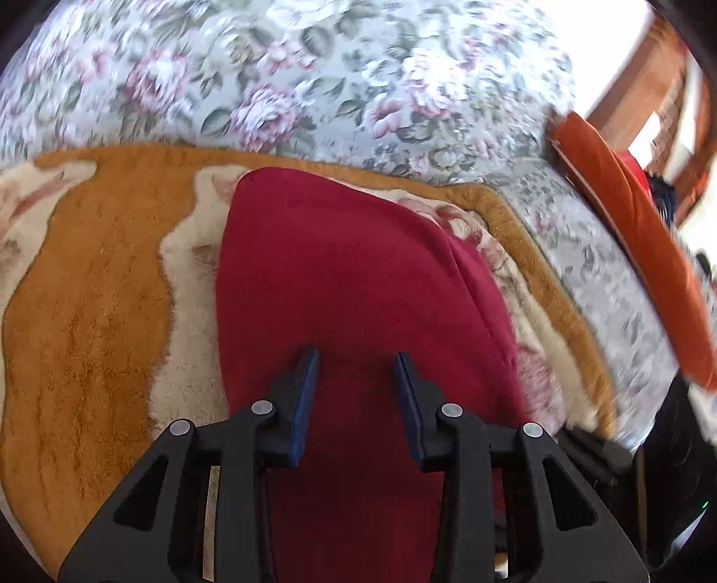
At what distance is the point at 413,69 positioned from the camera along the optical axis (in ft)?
0.976

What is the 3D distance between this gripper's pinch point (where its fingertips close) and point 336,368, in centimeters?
1.2

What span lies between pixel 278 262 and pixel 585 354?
370mm

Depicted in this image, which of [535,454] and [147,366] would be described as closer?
[535,454]

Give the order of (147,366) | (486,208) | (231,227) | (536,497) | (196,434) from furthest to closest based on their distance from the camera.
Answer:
(486,208), (231,227), (147,366), (196,434), (536,497)

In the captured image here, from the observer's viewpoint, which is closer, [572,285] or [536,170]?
[572,285]

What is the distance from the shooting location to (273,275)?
0.159 meters

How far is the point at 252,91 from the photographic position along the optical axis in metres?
0.249

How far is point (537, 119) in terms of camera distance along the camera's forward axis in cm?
40.7

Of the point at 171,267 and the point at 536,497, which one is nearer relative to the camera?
the point at 536,497

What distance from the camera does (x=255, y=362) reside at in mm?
131

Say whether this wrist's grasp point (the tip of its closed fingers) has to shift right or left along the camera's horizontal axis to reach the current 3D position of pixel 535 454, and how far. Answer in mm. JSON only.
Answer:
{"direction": "right", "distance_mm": 54}

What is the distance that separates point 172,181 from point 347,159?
0.793 ft

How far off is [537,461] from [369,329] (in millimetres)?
110

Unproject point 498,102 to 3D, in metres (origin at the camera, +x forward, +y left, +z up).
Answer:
(0.365, -0.260, 0.351)

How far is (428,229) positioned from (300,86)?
24.8cm

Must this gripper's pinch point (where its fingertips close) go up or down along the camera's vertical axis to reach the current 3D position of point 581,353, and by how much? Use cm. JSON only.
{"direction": "down", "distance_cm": 4.2}

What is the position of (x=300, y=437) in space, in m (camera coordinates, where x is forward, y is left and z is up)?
(0.084, 0.019, -0.049)

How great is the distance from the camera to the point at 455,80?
1.063 ft

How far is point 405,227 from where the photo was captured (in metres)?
0.208

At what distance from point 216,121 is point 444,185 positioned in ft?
1.239

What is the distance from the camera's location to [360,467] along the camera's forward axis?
0.112 metres

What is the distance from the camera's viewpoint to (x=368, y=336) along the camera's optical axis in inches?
5.90

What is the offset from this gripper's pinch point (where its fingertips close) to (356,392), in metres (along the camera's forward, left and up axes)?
(0.001, 0.000, -0.014)

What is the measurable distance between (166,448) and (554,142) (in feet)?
2.359

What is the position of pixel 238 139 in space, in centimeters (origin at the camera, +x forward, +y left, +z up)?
(28.8, 14.8, 19.5)

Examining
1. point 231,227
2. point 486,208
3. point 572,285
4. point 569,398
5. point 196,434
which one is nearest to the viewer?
point 196,434
